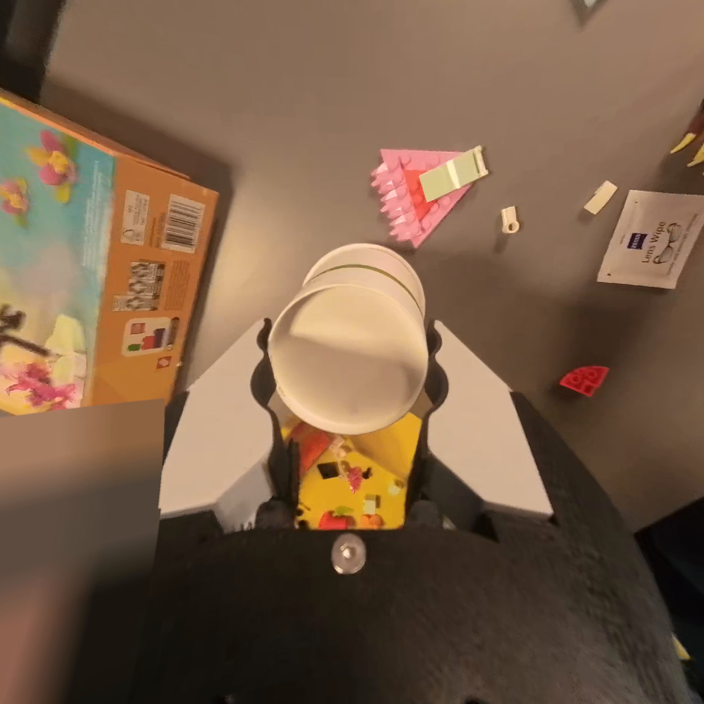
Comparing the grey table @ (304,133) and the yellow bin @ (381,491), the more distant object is the yellow bin.
